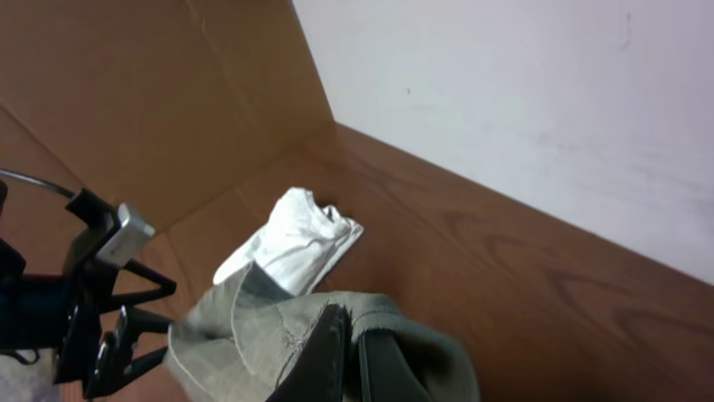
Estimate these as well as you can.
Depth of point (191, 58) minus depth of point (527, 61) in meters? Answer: That's about 0.306m.
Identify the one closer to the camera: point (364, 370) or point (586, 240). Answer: It looks like point (364, 370) is nearer.
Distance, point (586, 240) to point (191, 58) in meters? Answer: Just about 0.833m.
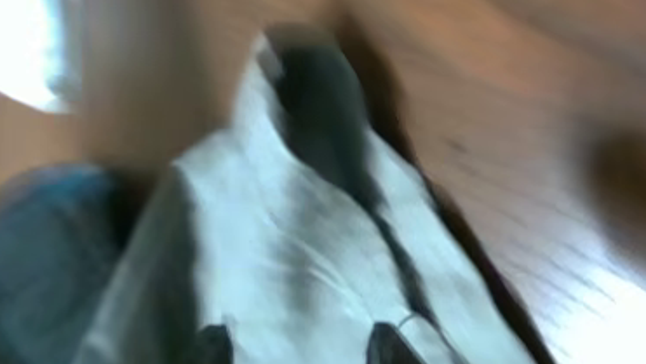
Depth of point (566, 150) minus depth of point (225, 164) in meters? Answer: That's about -0.077m.
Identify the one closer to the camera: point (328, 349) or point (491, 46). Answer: It looks like point (491, 46) is nearer.
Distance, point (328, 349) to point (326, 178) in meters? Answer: Just about 0.052m.
